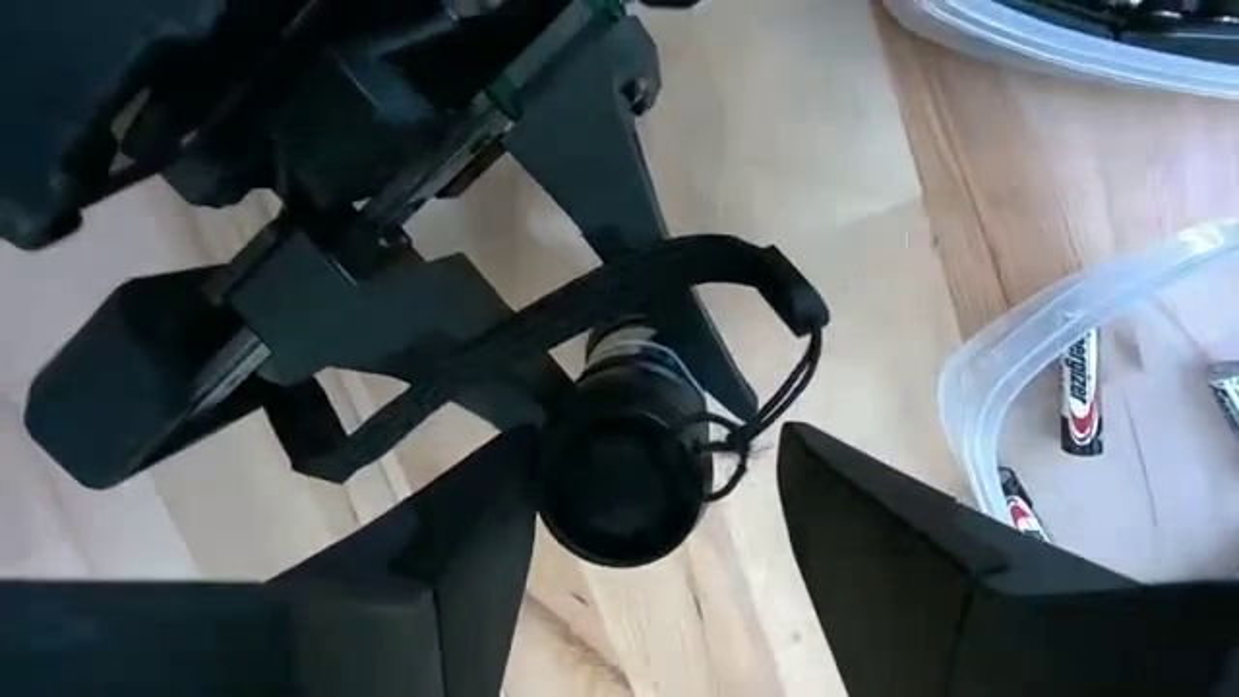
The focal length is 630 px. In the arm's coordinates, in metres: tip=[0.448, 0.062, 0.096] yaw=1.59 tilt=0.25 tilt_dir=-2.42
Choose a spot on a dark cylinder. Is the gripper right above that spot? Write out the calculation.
Dark cylinder: at (626, 473)
Spot straight below the gripper: (679, 457)
Offset right in the image ≈ -0.007 m
Offset up in the image ≈ 0.003 m
Image right, in the arm's axes = (cos(yaw), sin(yaw)) = (cos(1.59), sin(1.59)) = (-0.019, 1.000)
Image up, in the arm's axes = (-sin(yaw), cos(yaw)) = (-1.000, -0.019)
Move = offset right × image right + offset up × image up = -0.007 × (-0.019, 1.000) + 0.003 × (-1.000, -0.019) = (-0.003, -0.007) m
Goal = tip + move = (0.448, 0.062) + (-0.003, -0.007) = (0.445, 0.055) m
Distance to move = √((-0.003)² + (-0.007)²) = 0.008 m
Lined up (within 0.02 m)? 0.008 < 0.02, so yes
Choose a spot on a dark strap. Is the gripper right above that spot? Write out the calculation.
Dark strap: at (608, 297)
Spot straight below the gripper: (679, 457)
Offset right in the image ≈ -0.015 m
Offset up in the image ≈ 0.026 m
Image right, in the arm's axes = (cos(yaw), sin(yaw)) = (cos(1.59), sin(1.59)) = (-0.019, 1.000)
Image up, in the arm's axes = (-sin(yaw), cos(yaw)) = (-1.000, -0.019)
Move = offset right × image right + offset up × image up = -0.015 × (-0.019, 1.000) + 0.026 × (-1.000, -0.019) = (-0.026, -0.015) m
Goal = tip + move = (0.448, 0.062) + (-0.026, -0.015) = (0.422, 0.047) m
Distance to move = √((-0.026)² + (-0.015)²) = 0.030 m
Lined up (within 0.02 m)? 0.030 ≥ 0.02, so no
